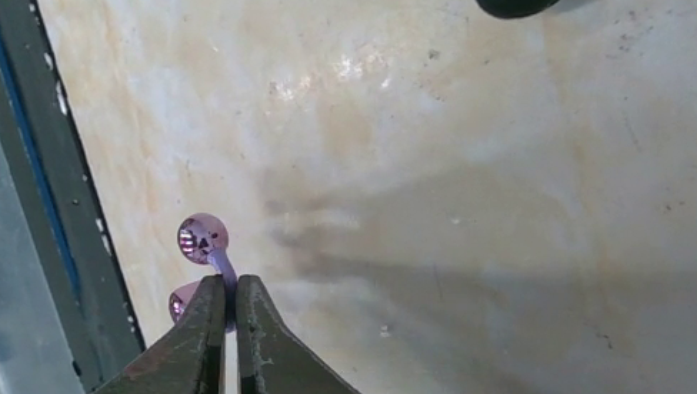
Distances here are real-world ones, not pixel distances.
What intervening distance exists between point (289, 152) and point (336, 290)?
0.04 metres

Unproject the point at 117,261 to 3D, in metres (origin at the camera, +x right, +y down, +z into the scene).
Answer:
(-0.105, 0.030, 0.268)

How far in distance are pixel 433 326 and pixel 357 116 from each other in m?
0.05

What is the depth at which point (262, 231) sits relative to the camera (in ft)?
0.56

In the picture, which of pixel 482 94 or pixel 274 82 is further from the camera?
pixel 274 82

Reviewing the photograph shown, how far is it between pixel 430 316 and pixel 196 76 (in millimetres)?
93

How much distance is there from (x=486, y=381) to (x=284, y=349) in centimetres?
4.7

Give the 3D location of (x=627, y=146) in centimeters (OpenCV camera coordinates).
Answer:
(3.8, -0.7, 9.3)

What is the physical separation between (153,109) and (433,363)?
12.2cm

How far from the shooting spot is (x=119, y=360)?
297 mm

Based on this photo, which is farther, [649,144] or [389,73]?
[389,73]

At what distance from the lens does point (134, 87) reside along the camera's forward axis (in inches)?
7.99

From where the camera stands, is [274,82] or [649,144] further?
[274,82]

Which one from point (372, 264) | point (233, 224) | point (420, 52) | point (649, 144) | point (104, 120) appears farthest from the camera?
point (104, 120)

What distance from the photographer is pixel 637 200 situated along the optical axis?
0.09 metres

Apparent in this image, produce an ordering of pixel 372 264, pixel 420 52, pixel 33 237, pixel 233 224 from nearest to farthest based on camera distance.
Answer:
pixel 420 52 < pixel 372 264 < pixel 233 224 < pixel 33 237

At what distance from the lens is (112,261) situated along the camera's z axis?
0.27 metres

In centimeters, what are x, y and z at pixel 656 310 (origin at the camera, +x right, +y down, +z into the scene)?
(4.4, 1.7, 9.7)

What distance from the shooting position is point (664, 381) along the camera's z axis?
0.10 metres

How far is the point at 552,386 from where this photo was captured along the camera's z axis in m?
0.11

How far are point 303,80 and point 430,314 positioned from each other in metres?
0.06

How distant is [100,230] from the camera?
269mm

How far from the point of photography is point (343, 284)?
0.15 meters
